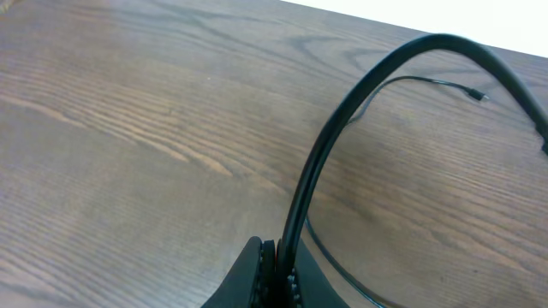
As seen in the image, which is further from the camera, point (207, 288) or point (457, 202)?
point (457, 202)

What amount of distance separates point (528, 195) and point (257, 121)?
34.8 centimetres

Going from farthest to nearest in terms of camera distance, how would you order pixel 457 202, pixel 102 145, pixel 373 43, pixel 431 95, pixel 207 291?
pixel 373 43
pixel 431 95
pixel 102 145
pixel 457 202
pixel 207 291

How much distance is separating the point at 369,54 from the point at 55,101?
0.479 m

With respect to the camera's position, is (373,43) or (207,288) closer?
(207,288)

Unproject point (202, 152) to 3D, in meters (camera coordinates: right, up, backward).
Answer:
(-0.095, 0.002, -0.360)

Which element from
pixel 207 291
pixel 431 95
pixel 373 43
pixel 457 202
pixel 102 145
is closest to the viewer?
pixel 207 291

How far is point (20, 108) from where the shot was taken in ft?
1.295

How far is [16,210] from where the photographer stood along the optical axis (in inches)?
12.83

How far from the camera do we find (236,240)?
30.9 centimetres

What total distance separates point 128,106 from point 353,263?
361 mm

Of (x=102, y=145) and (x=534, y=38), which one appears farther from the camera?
(x=534, y=38)

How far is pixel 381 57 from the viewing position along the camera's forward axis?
0.439 meters

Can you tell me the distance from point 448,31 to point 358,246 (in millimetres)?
394

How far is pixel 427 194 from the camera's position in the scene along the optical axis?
0.333 m

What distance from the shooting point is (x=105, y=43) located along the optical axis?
45.6 cm

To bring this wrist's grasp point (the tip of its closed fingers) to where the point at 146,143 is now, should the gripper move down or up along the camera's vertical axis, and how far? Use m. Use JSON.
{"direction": "up", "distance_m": 0.048}

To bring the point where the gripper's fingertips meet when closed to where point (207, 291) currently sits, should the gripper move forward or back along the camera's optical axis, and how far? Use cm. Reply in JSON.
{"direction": "forward", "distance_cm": 19.1}

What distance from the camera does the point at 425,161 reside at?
35.3cm

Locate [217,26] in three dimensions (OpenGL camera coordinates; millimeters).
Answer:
(-101, 217, -472)

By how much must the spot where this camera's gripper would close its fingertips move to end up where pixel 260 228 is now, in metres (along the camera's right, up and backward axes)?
(-0.016, -0.051, -0.220)

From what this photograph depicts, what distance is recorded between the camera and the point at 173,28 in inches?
18.55

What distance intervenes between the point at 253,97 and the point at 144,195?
193mm

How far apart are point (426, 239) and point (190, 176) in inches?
11.23

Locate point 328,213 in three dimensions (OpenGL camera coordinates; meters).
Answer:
(0.061, -0.069, -0.323)

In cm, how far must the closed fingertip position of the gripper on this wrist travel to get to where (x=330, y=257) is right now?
22.8

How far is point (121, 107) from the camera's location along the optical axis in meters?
0.395
